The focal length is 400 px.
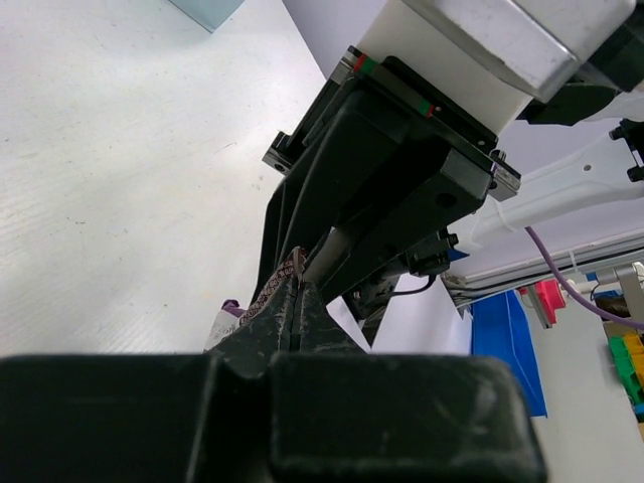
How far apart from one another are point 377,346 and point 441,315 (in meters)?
0.28

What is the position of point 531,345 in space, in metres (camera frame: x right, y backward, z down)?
(0.547, -0.985, 0.252)

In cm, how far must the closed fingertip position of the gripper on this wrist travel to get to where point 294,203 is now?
4.1

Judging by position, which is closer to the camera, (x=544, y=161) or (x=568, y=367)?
(x=544, y=161)

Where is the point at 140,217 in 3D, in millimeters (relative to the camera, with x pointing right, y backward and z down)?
(-141, -319, -22)

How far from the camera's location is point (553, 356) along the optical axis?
2113mm

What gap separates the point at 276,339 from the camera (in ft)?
0.29

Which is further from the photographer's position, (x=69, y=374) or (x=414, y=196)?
(x=414, y=196)

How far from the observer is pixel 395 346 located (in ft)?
1.96

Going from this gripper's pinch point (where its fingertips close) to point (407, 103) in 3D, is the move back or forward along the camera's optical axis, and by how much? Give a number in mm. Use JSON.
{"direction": "back", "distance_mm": 24}

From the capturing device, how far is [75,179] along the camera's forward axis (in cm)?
28.6

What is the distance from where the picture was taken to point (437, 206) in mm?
138

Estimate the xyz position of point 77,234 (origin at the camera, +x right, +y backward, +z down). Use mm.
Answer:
(-165, -274, -7)

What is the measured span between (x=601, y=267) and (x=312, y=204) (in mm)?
764

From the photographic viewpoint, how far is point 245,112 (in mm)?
479

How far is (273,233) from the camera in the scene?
0.20 metres

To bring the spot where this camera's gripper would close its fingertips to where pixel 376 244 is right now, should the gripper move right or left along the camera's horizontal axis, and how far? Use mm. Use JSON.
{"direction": "right", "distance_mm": 30}

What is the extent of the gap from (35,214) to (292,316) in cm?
23.6

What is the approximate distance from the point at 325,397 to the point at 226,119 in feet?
1.49

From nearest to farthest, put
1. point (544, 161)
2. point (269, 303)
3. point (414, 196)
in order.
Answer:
point (269, 303) → point (414, 196) → point (544, 161)

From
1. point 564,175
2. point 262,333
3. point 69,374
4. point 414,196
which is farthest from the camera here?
point 564,175

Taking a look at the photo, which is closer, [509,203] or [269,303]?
[269,303]

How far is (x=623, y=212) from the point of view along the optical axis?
67.5cm

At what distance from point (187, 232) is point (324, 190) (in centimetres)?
23.7

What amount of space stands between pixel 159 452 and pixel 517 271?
876 mm

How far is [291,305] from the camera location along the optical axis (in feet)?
0.38

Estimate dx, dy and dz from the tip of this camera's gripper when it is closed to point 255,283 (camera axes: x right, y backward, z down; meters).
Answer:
(-0.054, -0.250, 0.021)
